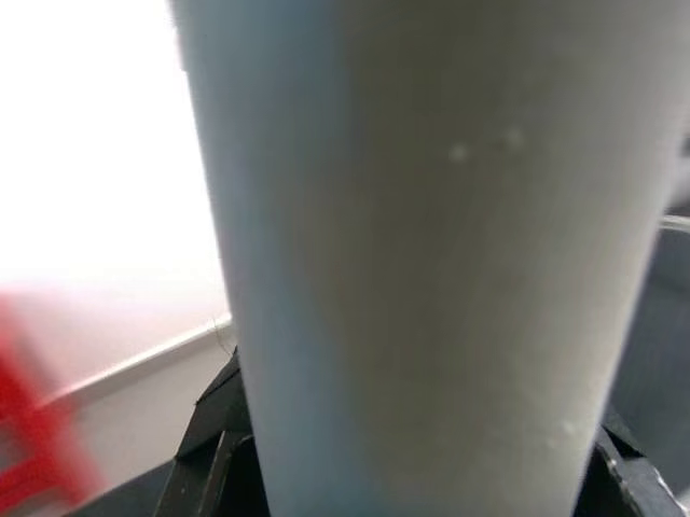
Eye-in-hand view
Relative to the camera, the spot at (431, 376) sits at a depth of 4.9 centimeters.
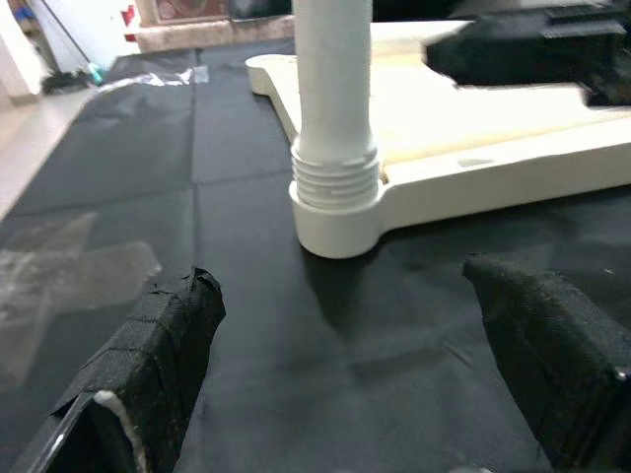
Relative to the camera, the spot at (267, 399) sits at a depth of 17.1 centimeters.
